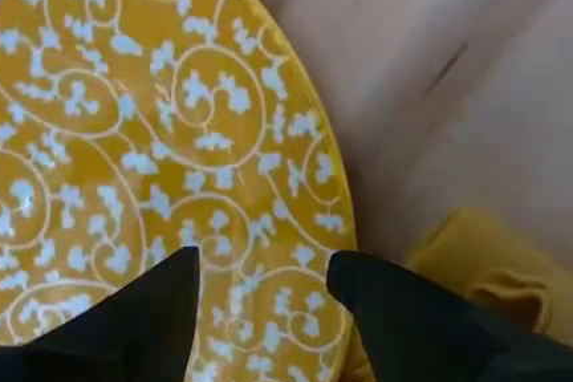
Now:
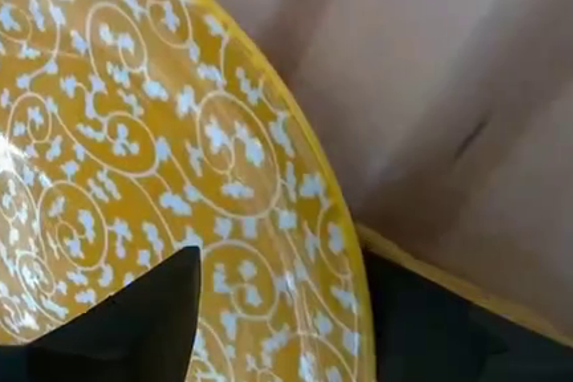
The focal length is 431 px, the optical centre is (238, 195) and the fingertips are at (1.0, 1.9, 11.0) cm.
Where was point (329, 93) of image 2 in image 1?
[304, 36]
